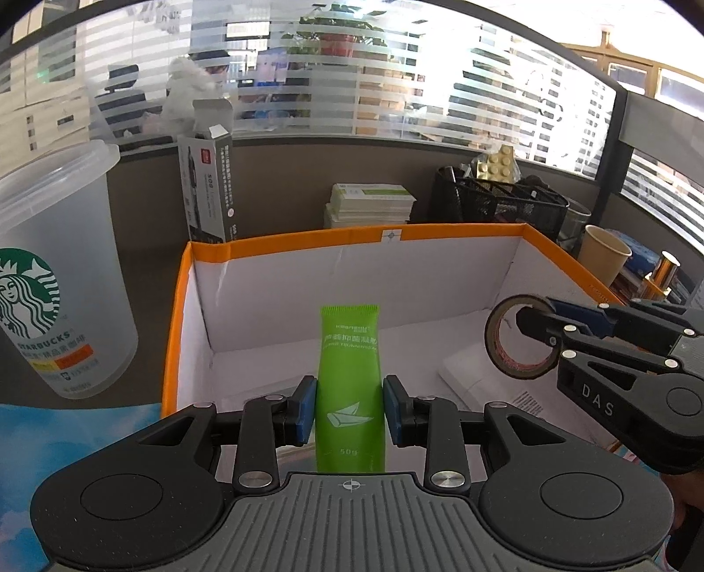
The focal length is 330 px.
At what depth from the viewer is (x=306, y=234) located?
210 millimetres

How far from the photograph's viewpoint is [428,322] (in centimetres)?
30.7

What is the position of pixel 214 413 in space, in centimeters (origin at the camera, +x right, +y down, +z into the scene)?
(-4.1, 3.3, 8.8)

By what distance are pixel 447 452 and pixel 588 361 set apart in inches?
3.85

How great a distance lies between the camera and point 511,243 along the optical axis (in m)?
0.28

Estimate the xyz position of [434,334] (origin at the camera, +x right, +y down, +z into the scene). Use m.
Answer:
(0.074, 0.028, 0.295)

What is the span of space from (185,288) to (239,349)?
0.329 feet

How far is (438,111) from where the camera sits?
370mm

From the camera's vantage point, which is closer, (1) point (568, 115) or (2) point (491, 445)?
(2) point (491, 445)

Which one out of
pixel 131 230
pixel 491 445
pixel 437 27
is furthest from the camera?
pixel 131 230

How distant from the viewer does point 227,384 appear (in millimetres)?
232

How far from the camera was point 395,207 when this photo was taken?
0.38 metres

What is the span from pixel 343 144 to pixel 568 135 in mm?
398

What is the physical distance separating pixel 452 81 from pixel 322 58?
172mm

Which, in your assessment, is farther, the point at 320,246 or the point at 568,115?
the point at 568,115

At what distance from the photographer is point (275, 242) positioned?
20.6cm

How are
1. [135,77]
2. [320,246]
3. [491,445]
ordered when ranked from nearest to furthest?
[491,445], [320,246], [135,77]

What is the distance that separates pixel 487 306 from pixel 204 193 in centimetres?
32.6

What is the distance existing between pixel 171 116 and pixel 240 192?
0.444 ft

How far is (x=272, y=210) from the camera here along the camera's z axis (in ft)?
1.31

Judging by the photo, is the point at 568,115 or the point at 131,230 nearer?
the point at 131,230

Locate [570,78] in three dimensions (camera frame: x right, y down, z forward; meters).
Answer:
(0.357, -0.369, 0.351)

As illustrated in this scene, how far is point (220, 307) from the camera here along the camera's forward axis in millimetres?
224
